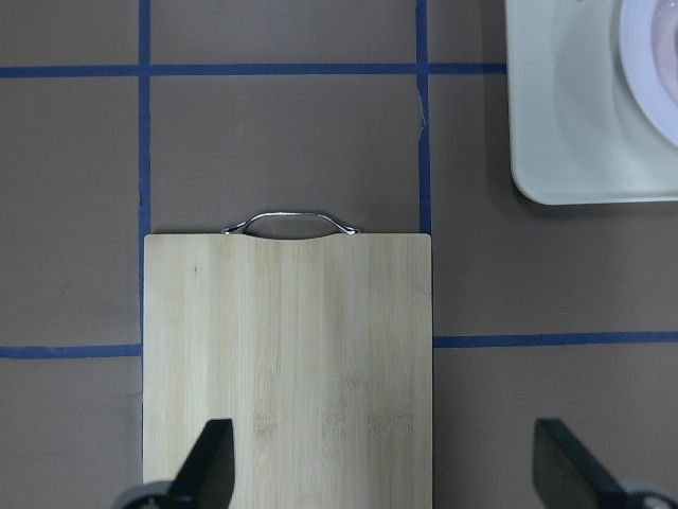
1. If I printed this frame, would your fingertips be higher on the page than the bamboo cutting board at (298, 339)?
no
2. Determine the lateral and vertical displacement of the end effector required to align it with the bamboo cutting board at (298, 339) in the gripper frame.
left: 0.051 m / down: 0.041 m
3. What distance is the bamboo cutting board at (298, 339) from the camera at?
about 0.414 m
